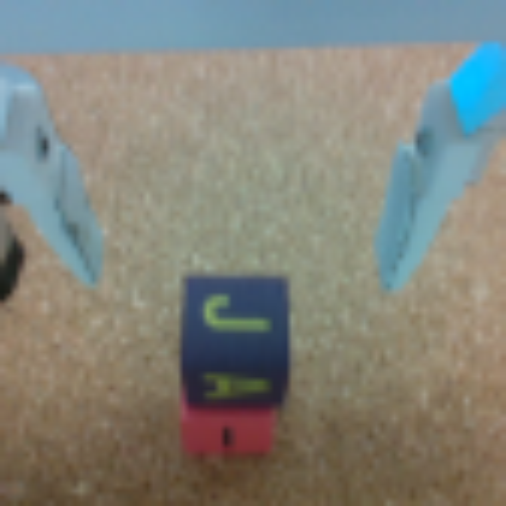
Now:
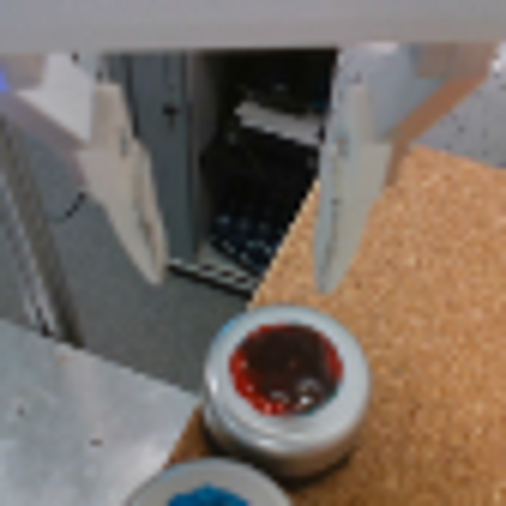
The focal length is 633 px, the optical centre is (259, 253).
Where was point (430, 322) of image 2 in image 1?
[118, 84]
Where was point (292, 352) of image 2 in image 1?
out of view
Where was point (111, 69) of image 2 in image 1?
out of view
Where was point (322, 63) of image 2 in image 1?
out of view
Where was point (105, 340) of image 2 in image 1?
out of view
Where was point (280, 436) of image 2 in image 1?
out of view
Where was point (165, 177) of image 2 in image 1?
out of view
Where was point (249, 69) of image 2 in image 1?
out of view
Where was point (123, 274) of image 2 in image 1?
out of view
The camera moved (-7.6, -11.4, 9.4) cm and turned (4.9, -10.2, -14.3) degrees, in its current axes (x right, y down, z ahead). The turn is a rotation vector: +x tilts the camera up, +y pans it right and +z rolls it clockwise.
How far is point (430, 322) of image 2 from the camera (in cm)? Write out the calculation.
Same point in image 1: (118, 84)
Lens distortion: small
With the camera's turn undone = (118, 84) rotated by (-4.9, 10.2, 14.3) degrees = (271, 128)
Disparity in y = 128 - 322 = -194 px
Pixels from centre = 128 - 253 = -125 px
Depth = (focal length × move down - pixels from centre × move ahead) / disparity = (633 × (-11.4) - (-125) × 9.4) / (-194) = (-7216.2 - (-1175)) / (-194) = -6041.2 / (-194) = 31.1 cm
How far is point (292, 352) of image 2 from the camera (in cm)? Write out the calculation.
Same point in image 1: out of view, so can't triangulate
Depth by eye ≈ 25.0 cm
